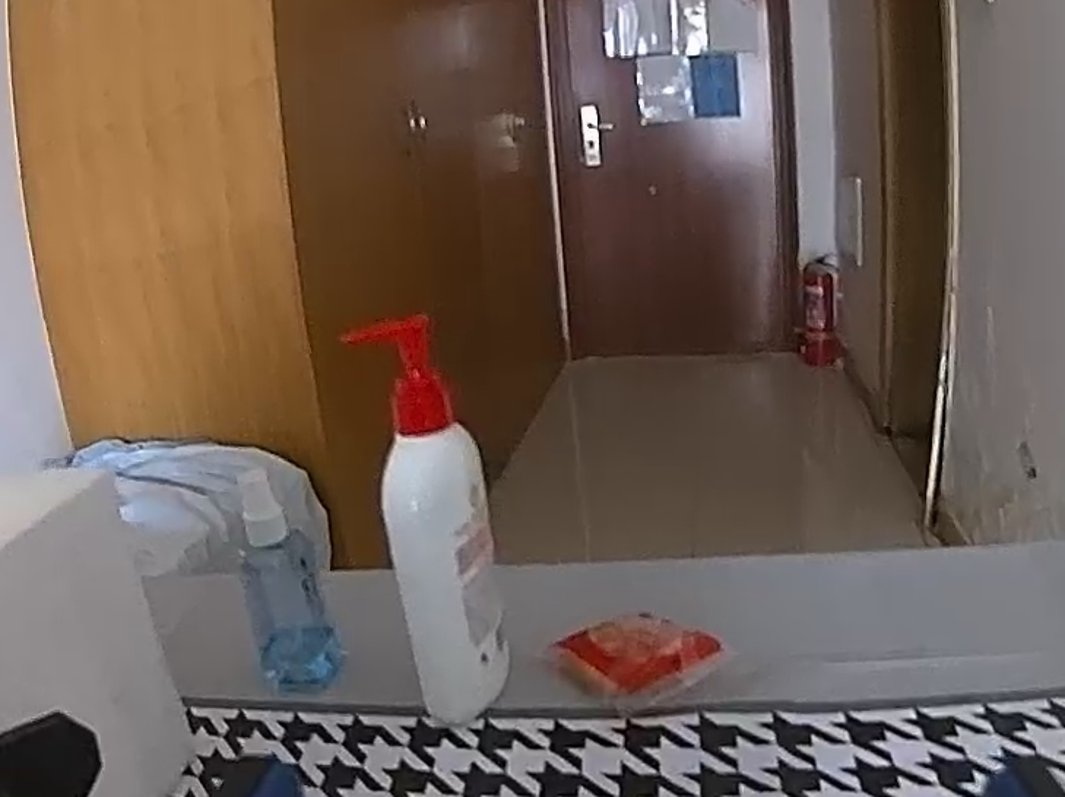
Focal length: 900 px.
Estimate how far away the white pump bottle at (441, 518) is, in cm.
42.0
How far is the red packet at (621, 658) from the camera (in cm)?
46.6
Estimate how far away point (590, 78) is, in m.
3.414
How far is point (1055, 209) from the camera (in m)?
1.303
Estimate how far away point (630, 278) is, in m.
3.759
